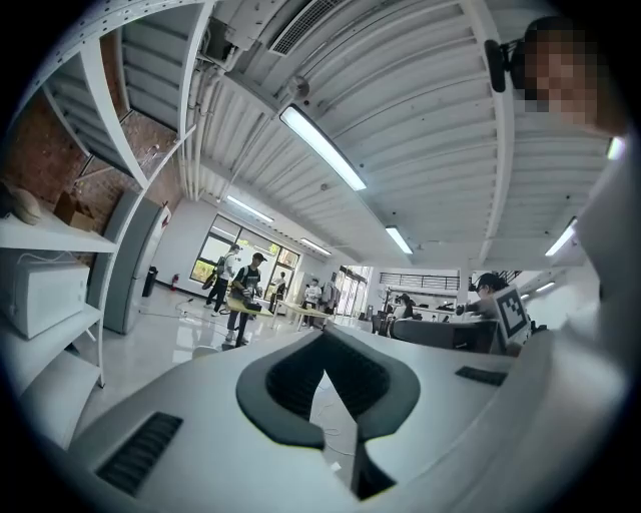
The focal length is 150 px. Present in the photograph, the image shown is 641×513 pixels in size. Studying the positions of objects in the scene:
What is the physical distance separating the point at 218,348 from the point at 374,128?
3219 mm

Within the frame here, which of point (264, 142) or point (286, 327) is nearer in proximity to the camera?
point (264, 142)

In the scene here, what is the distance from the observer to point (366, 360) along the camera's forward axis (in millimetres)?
66

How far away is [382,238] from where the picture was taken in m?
3.476

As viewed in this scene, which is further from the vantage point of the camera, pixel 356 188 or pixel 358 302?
pixel 358 302

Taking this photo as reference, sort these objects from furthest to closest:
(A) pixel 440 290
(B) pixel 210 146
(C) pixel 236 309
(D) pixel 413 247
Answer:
(A) pixel 440 290 → (D) pixel 413 247 → (B) pixel 210 146 → (C) pixel 236 309

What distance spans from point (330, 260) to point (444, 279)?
3.691 meters

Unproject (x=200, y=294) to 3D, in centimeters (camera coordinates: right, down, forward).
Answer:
(-334.8, 111.5, 355.7)

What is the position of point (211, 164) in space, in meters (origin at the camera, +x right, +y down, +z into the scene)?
(-1.994, -1.656, 2.209)

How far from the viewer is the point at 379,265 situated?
4450mm

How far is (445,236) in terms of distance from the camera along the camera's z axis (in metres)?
2.525

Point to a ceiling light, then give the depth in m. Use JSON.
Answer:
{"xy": [322, 148], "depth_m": 1.275}

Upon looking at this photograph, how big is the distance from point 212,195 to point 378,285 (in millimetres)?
5789

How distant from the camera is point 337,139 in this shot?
1492 millimetres

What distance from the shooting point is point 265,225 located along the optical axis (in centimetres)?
482.7

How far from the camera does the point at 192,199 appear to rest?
326.9 centimetres

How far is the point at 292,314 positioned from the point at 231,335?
3385mm

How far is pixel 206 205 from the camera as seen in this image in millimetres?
3677
